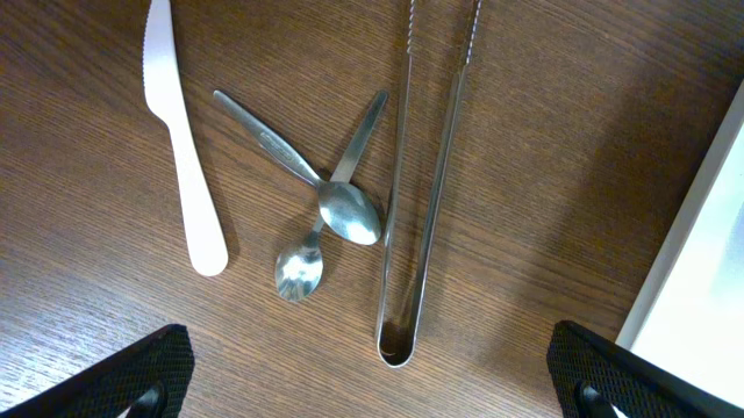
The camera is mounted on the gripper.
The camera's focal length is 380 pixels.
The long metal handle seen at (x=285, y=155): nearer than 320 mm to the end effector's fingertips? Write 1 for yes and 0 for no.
1
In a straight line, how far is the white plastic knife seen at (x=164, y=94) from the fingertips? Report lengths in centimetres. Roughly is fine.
21 cm
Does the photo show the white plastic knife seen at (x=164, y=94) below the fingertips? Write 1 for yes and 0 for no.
0
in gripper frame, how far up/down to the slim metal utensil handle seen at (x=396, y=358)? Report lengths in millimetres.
110 mm down
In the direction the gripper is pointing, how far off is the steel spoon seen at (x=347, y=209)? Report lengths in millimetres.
127 mm
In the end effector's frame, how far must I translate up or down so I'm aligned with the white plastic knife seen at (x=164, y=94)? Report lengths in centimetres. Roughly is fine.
4 cm up
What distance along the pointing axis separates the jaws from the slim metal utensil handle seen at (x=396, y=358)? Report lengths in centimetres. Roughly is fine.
10 cm
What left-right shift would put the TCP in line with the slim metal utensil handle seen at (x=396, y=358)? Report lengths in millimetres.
15 mm right
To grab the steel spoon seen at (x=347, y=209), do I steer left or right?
left
